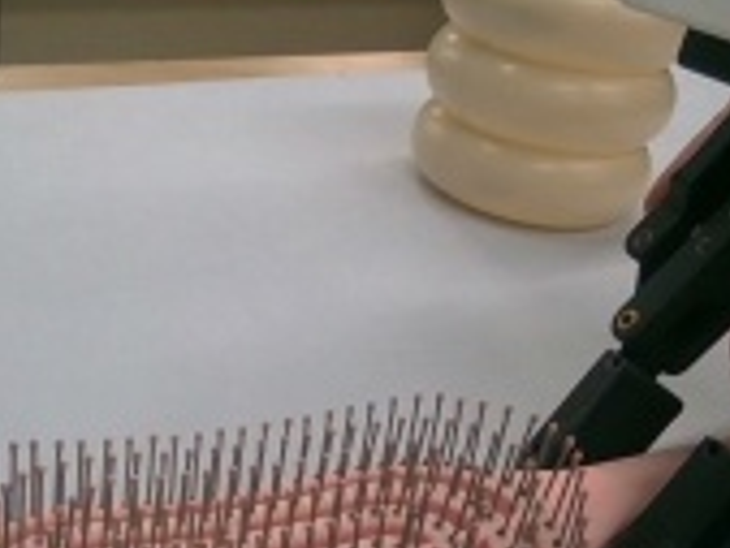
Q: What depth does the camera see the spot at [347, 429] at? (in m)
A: It's 0.240m away.
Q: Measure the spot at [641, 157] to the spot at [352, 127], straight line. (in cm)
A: Somewhere around 14.3cm.
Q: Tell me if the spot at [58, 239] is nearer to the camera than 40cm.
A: yes
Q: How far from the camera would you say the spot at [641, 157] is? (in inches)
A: 15.3in.
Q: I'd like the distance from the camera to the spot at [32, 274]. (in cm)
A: Maybe 29.2cm.
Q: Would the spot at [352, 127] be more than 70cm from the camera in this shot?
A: no
